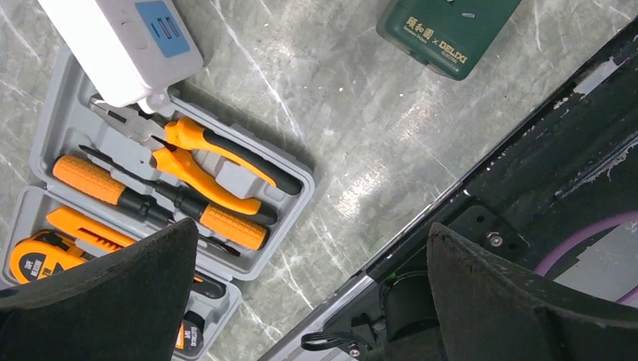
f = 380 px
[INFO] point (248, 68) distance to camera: 11.1 inches.
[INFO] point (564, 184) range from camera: 11.6 inches.
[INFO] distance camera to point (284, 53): 10.8 inches.
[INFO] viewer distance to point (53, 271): 13.5 inches.
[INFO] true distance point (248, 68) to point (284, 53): 1.1 inches.
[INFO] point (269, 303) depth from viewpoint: 14.8 inches.
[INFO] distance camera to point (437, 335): 9.3 inches.
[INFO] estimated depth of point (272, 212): 12.4 inches.
